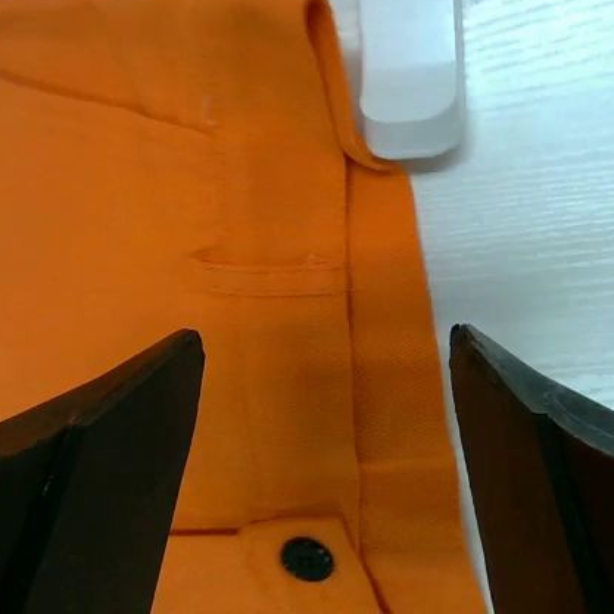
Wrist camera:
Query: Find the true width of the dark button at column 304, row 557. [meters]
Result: 0.021 meters
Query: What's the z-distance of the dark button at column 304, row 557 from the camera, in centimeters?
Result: 21.4 centimeters
